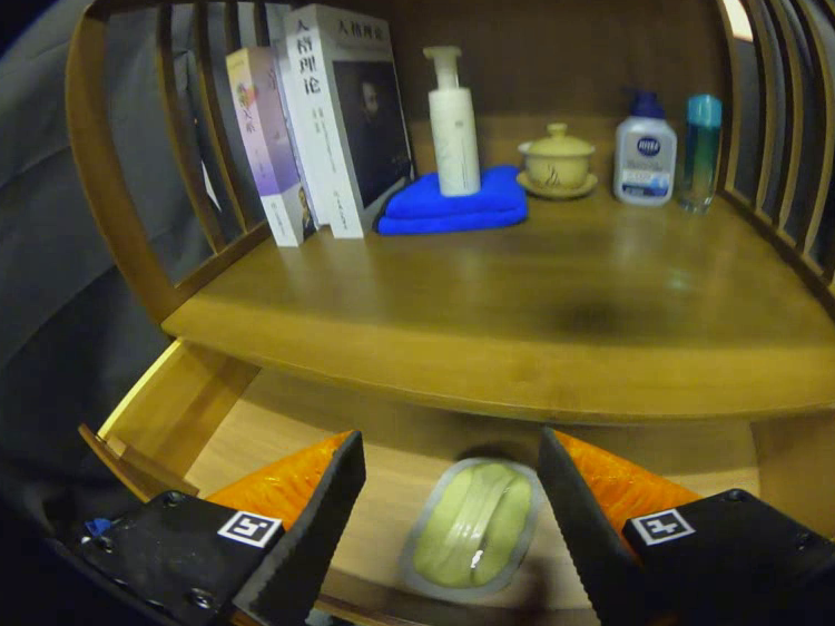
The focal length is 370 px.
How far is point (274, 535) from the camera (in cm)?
5.8
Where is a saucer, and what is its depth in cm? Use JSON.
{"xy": [534, 188], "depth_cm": 35.4}
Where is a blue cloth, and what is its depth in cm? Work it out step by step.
Pixel: (421, 211)
Edges: (386, 209), (524, 194)
Apparent size = sqrt((524 - 386)^2 + (209 - 194)^2) = 139 px
True size ≈ 12.9 cm
Distance = focal length * true size / apparent size = 370 * 12.9 / 139 = 34.3 cm
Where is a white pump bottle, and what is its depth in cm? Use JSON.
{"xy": [451, 103], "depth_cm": 30.4}
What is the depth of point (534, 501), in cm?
19.8
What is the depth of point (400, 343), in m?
0.202
